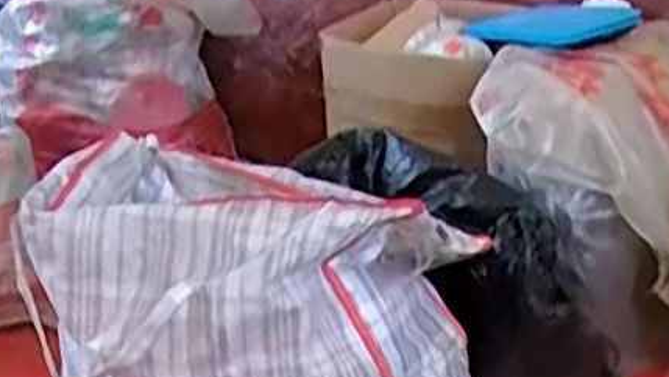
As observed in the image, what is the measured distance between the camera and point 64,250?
38.51 inches

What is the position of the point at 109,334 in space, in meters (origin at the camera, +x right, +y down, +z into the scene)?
(-0.213, 0.139, 0.981)

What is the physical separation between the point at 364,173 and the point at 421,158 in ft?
0.30

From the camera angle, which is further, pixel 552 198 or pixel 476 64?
pixel 476 64

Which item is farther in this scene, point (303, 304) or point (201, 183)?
point (201, 183)

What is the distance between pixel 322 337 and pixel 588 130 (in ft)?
1.98

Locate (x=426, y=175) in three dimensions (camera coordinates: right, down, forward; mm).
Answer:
(136, -19, 1532)

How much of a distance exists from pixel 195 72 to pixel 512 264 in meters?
1.04

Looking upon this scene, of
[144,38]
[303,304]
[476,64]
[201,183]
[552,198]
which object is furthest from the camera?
[144,38]

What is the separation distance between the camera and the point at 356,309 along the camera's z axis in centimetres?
100.9

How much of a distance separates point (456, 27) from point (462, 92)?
12.2cm

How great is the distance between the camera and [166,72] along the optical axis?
192.3cm

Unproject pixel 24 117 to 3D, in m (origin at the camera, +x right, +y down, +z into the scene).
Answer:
(-0.565, -0.129, 1.896)

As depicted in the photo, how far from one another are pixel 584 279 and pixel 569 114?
25.8 centimetres

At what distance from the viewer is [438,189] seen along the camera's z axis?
58.45 inches

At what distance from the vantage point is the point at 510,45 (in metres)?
1.64

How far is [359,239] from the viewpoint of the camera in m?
0.99

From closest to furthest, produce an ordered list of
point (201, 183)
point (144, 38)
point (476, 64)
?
point (201, 183) → point (476, 64) → point (144, 38)

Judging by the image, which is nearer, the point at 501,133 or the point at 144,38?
the point at 501,133

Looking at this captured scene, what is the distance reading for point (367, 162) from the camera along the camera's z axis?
5.109ft

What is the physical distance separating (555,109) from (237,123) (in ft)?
3.60

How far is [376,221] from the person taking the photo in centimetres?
95.9

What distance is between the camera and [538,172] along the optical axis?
1.47m
